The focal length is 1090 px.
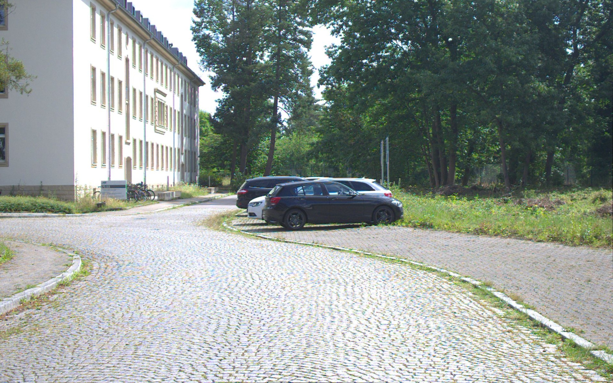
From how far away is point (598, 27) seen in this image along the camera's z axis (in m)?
75.7

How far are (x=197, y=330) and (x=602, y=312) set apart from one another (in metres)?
4.87

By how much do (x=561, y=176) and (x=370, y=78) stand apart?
1508 cm

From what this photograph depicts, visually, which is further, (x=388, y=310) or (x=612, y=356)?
(x=388, y=310)

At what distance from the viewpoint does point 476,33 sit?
67626 millimetres

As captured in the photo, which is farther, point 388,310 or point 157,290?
point 157,290

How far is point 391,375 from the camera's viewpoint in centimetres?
844

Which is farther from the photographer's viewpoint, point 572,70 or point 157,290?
point 572,70

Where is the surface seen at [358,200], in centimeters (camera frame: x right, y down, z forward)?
(160, 37, 3265)

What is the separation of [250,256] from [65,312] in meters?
8.79

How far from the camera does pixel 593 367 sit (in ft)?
30.4

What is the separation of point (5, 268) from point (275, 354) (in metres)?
9.54

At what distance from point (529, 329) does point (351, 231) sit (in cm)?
2009

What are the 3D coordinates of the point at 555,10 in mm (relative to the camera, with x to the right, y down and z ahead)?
(16257, -11402, 70986)

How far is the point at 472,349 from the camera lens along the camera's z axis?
10010mm

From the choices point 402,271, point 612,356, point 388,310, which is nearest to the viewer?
point 612,356

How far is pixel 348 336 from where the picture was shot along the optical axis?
10.6 meters

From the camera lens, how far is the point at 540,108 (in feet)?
230

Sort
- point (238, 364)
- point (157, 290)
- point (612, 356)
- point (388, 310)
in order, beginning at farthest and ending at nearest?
point (157, 290) > point (388, 310) > point (612, 356) > point (238, 364)

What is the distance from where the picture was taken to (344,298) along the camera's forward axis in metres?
13.9

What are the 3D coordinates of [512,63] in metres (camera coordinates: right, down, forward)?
(12.85, -7.58, 67.54)

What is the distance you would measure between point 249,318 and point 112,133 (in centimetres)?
5397

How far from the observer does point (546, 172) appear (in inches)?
3057
